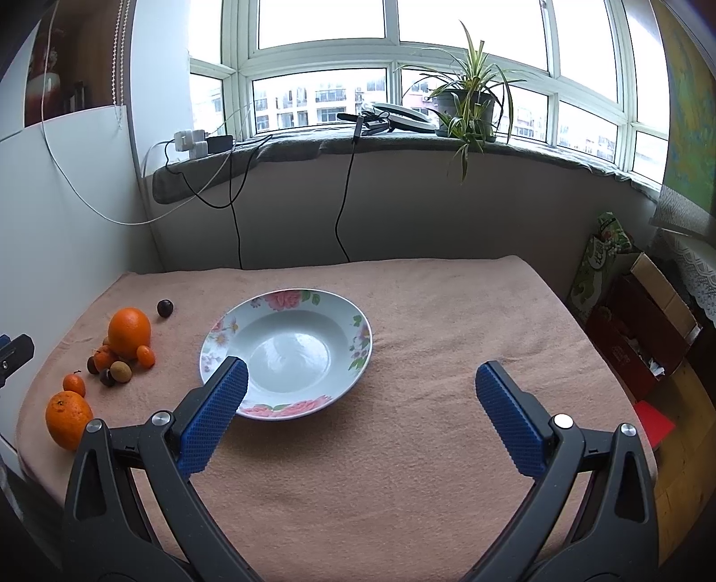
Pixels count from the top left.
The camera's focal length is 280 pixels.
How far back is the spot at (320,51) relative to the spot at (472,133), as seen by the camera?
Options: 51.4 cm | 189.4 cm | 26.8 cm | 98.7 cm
51.4 cm

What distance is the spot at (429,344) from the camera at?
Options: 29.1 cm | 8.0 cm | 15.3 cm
29.1 cm

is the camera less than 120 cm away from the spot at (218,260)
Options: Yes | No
Yes

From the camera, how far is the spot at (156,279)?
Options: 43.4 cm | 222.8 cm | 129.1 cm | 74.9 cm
43.4 cm

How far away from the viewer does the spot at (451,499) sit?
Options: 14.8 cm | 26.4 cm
14.8 cm

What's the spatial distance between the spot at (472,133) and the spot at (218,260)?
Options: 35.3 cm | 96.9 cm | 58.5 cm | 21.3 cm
58.5 cm

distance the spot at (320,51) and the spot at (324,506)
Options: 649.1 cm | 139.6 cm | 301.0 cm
139.6 cm

